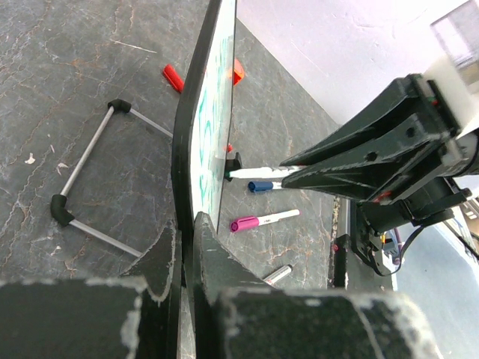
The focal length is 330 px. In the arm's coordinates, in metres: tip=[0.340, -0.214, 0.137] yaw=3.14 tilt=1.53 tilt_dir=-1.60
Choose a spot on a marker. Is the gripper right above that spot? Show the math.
Marker: at (248, 222)
Where the gripper would land: (95, 295)
Offset right in the picture ≈ 0.160 m
Offset up in the picture ≈ 0.108 m
Picture right, in the arm's axes = (cos(yaw), sin(yaw)) = (cos(3.14), sin(3.14)) = (-1.000, 0.002)
Picture up, in the arm's axes = (-sin(yaw), cos(yaw)) = (-0.002, -1.000)
Move = offset right × picture right + offset up × picture up = 0.160 × (-1.000, 0.002) + 0.108 × (-0.002, -1.000) = (-0.160, -0.108) m
Goal = tip + move = (0.340, -0.214) + (-0.160, -0.108) = (0.180, -0.322) m
Distance to move = √((-0.160)² + (-0.108)²) = 0.193 m
Lined up (within 0.02 m)? 0.193 ≥ 0.02, so no
